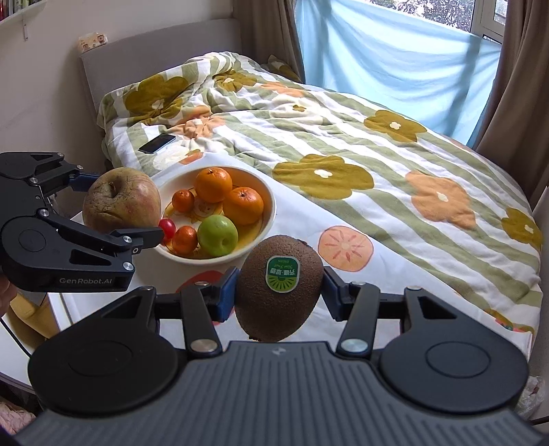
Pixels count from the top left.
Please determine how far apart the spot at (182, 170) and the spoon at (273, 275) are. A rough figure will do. The camera can't see the spoon from here.
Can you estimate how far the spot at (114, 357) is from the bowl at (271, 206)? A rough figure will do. 32 centimeters
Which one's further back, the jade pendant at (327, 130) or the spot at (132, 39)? I can't tell, because I don't see any jade pendant.
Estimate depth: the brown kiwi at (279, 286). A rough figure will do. 12 centimeters
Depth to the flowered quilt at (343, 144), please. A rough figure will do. 92 centimeters
